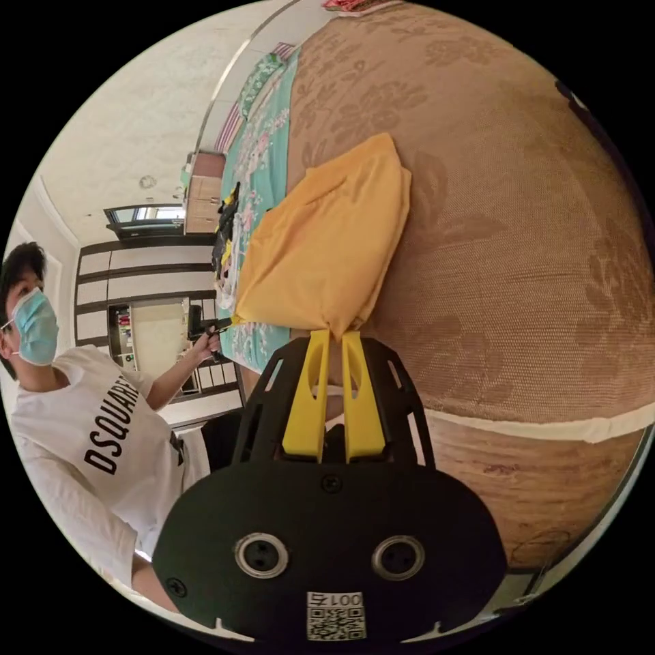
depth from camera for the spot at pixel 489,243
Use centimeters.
12.3 cm
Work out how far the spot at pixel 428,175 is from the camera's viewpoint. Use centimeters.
15.0 cm
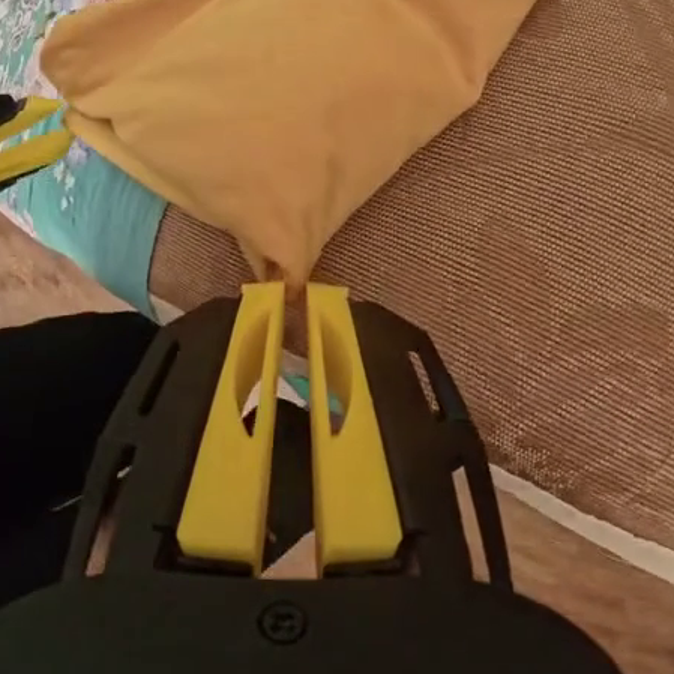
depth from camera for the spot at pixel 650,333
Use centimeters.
15.9 cm
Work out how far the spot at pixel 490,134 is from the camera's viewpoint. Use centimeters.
17.9 cm
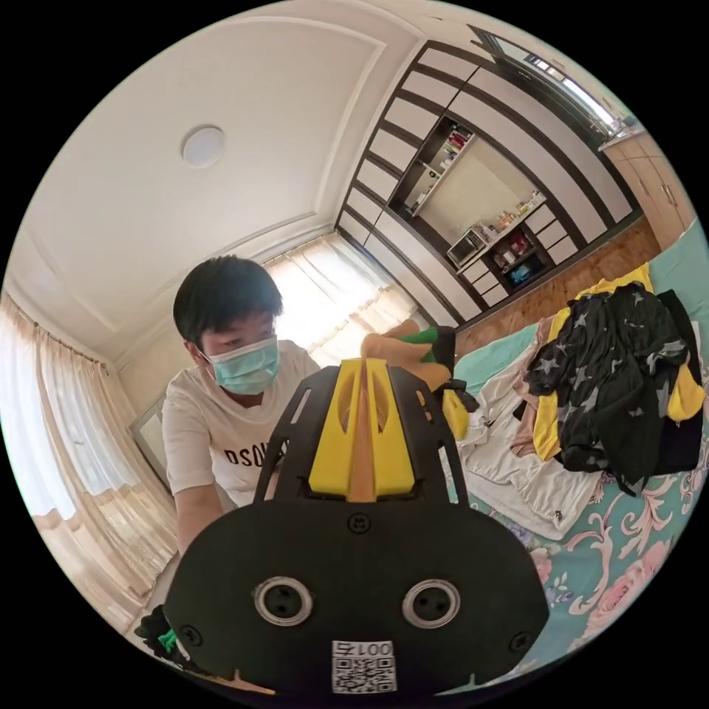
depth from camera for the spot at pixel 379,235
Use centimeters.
295.5 cm
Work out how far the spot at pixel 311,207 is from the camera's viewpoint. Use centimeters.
270.8 cm
